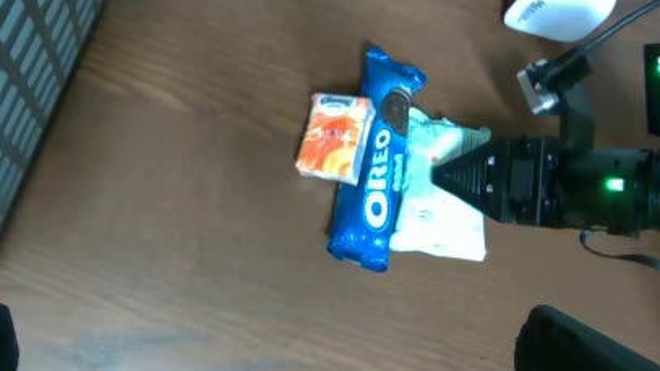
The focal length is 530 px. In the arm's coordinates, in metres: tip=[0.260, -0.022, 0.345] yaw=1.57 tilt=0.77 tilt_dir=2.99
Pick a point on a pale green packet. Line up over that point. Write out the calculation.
Pale green packet: at (438, 221)
Going straight down, the gripper lands at: (199, 315)
Offset right in the picture ≈ 0.195 m
Offset up in the picture ≈ 0.078 m
Picture right, in the arm's axes = (cos(yaw), sin(yaw)) = (cos(1.57), sin(1.57)) = (0.001, 1.000)
Picture up, in the arm's axes = (-sin(yaw), cos(yaw)) = (-1.000, 0.001)
Move = offset right × picture right + offset up × picture up = 0.195 × (0.001, 1.000) + 0.078 × (-1.000, 0.001) = (-0.078, 0.195) m
Target = tip + move = (0.260, -0.022) + (-0.078, 0.195) = (0.182, 0.173) m
Distance to move = √((-0.078)² + 0.195²) = 0.210 m
Already lined up (within 0.02 m)? 0.210 ≥ 0.02, so no
